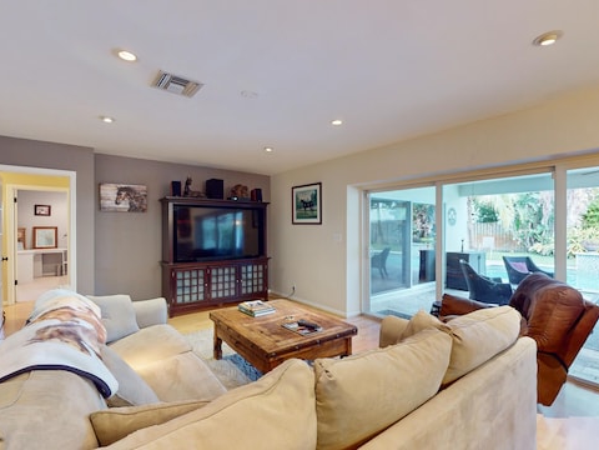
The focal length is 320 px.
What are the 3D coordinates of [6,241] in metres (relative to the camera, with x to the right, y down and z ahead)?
(-4.54, 0.26, 4.87)

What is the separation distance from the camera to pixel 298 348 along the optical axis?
222 centimetres

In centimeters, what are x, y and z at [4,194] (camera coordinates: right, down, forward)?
(-459, -47, 488)

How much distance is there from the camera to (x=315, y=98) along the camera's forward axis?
247 centimetres

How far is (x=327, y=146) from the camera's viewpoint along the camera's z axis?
3966 mm

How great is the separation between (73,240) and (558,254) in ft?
16.5

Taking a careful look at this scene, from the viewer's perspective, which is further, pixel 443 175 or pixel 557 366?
pixel 443 175

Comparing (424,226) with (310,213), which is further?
(310,213)

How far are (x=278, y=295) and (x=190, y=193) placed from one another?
2.38m

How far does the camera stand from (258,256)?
17.7 feet

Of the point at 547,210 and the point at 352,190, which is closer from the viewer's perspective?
the point at 547,210

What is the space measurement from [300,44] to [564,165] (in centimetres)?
244

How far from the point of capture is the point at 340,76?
212 cm

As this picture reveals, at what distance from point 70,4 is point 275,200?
14.9 feet

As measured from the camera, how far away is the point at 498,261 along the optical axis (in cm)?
316

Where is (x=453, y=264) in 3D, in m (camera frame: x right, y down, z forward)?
(1.69, 0.43, 3.50)

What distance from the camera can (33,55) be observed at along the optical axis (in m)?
1.84

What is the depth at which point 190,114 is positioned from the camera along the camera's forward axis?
280 cm

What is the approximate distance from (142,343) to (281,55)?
2.08 metres

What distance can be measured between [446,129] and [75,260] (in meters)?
4.43

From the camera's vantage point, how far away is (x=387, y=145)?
382 cm

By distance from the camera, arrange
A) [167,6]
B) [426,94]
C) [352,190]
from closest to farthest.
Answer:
1. [167,6]
2. [426,94]
3. [352,190]

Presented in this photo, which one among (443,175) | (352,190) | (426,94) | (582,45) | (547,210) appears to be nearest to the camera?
(582,45)
